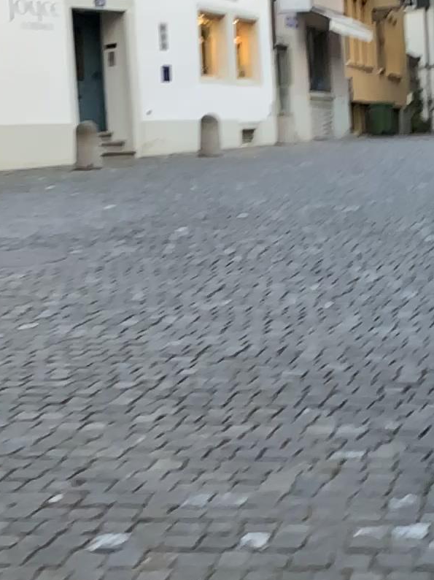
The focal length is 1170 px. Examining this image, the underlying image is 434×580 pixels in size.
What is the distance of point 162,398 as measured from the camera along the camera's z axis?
4918 mm

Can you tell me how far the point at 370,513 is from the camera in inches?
138

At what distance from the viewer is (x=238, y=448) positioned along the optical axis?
13.9 ft

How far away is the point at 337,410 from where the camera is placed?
15.0ft
